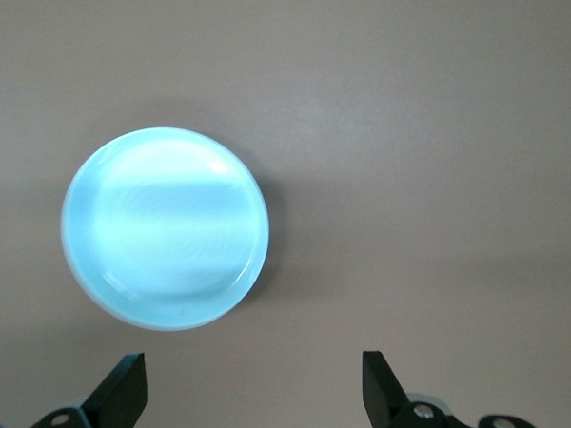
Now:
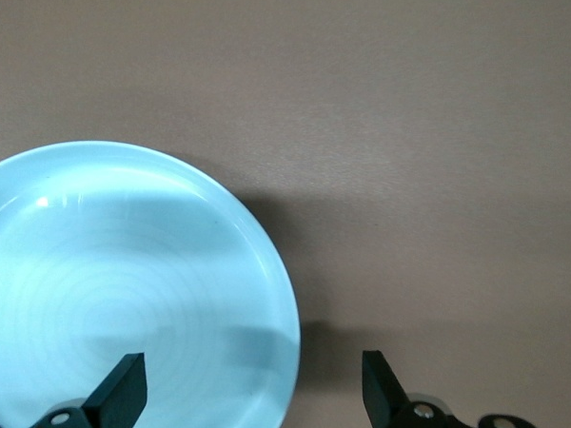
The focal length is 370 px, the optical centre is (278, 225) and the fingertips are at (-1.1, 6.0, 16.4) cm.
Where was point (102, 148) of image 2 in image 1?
[167, 133]
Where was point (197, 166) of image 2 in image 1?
[227, 147]
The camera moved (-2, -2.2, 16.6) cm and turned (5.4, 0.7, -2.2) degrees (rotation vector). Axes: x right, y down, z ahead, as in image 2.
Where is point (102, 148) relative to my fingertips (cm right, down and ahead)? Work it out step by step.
Same point in image 1: (167, 133)
Lens distortion: small
With the camera's turn undone = (167, 133) rotated by (-5.4, -0.7, 2.2) degrees = (167, 165)
Parallax in x = 167 - 102 = 65 px
Pixels from centre = 167 - 278 = -111 px
Depth = (focal length · move right - pixels from centre · move ahead) / parallax = (370 · (-2) - (-111) · 16.6) / 65 = (-740 - (-1842.6)) / 65 = 1102.6 / 65 = 17.0 cm
Right of the camera = (x - centre x) · depth / focal length = (102 - 278) · 17.0 / 370 = -8.1 cm
Down from the camera = (y - centre y) · depth / focal length = (148 - 225) · 17.0 / 370 = -3.5 cm
Offset = (right, down, depth) - fingertips = (-8.1, -3.5, 17.0) - (-1.1, 6.0, 16.4) = (-7.0, -9.5, 0.6) cm
Between the fingers? no
